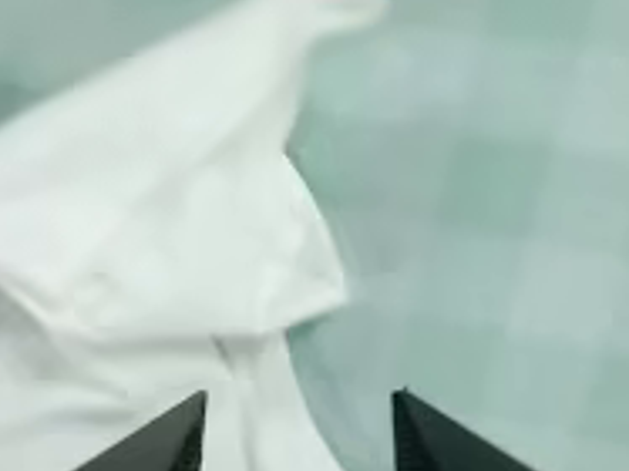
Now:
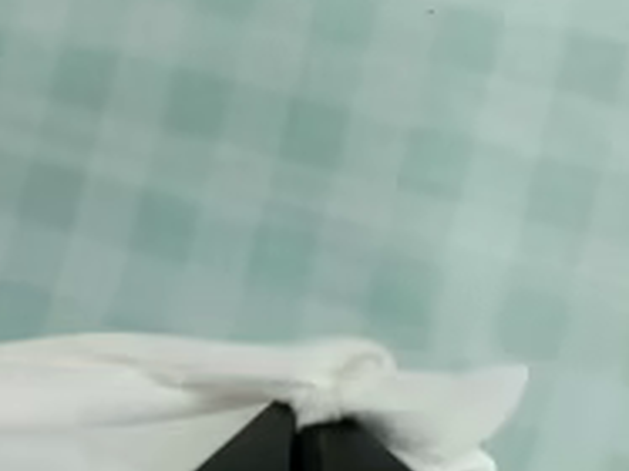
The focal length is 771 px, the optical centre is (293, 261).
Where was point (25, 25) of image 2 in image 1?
out of view
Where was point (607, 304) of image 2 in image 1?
out of view
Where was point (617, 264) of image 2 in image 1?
out of view
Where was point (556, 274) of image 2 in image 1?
out of view
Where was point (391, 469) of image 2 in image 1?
on the gripper
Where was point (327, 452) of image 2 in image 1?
on the gripper
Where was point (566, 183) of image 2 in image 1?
out of view
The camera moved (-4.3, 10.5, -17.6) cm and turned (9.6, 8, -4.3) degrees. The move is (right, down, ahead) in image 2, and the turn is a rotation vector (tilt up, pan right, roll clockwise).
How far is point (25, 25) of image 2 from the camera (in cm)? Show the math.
Match in image 1: out of view, so can't triangulate
Depth ≈ 52.7 cm
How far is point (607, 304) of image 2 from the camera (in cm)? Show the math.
Match in image 1: out of view, so can't triangulate
Depth ≈ 48.2 cm
